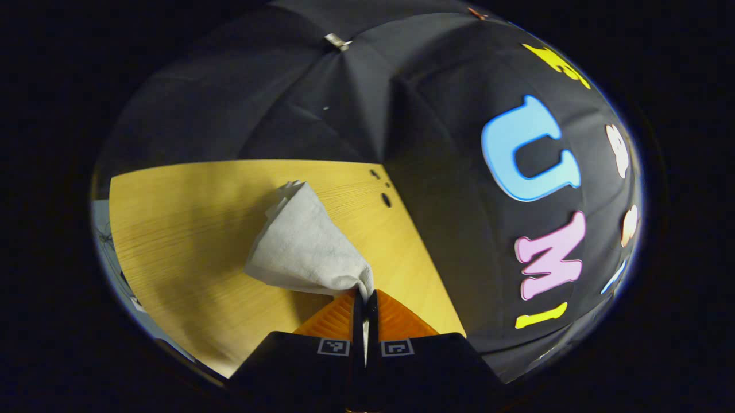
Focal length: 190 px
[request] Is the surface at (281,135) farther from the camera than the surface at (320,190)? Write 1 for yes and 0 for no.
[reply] 1
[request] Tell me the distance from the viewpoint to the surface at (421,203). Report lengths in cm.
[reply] 64.2 cm.
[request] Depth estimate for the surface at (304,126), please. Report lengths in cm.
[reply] Approximately 59.6 cm.
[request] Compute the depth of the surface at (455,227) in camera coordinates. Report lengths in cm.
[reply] Looks like 57.6 cm.
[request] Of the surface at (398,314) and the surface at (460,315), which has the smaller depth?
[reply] The surface at (398,314), it seems.
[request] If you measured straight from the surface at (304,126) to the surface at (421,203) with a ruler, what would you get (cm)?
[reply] approx 54.6 cm
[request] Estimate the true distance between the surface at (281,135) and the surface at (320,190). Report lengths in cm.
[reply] Around 41.9 cm, point to point.
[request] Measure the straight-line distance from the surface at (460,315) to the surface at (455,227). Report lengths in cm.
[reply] It comes to 49.3 cm.
